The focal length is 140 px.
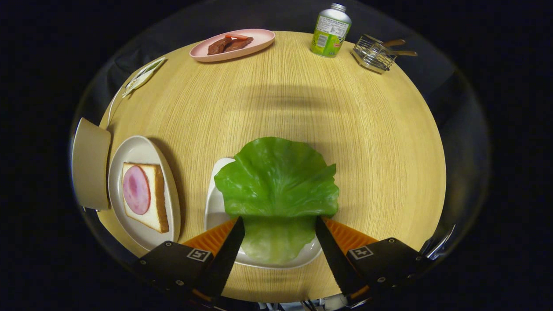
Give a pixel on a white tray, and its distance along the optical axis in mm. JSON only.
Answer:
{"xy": [214, 204], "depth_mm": 153}

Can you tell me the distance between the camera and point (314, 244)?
136 millimetres

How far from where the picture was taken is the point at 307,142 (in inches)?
7.04

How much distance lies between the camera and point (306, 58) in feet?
0.765

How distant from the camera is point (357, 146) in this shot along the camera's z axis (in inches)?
7.02

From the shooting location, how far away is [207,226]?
0.142 metres

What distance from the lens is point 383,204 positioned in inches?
6.14

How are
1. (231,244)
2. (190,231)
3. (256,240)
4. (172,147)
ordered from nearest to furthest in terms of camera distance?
1. (231,244)
2. (256,240)
3. (190,231)
4. (172,147)

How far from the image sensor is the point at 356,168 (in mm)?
170

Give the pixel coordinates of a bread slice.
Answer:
(157, 196)

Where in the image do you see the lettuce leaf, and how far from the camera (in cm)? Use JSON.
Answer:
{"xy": [278, 182], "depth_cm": 12.7}

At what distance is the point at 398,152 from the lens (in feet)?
0.580

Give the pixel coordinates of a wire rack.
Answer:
(373,53)

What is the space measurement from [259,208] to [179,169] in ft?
0.430

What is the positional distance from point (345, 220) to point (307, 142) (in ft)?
0.418

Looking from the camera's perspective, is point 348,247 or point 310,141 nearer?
point 348,247

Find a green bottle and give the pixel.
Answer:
(330, 30)

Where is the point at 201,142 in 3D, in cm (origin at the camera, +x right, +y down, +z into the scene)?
(-10.3, -2.1, 17.8)

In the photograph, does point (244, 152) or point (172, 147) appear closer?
point (244, 152)

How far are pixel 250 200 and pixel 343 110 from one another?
192 mm

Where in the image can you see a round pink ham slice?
[136, 189]

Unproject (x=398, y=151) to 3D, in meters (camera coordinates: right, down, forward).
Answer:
(0.202, -0.011, 0.178)
